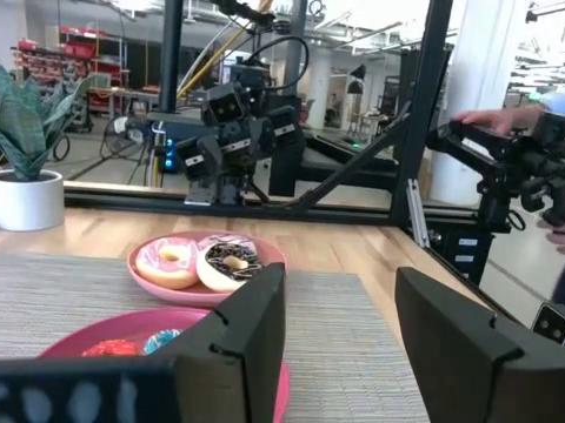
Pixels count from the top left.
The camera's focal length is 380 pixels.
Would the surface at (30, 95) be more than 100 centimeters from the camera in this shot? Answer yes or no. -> No
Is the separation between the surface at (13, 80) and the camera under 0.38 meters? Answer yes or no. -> No
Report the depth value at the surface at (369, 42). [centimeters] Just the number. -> 386.8
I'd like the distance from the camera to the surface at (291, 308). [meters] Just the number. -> 0.453
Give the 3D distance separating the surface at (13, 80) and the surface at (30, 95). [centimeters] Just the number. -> 2.6
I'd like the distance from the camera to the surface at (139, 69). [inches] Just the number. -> 155.3
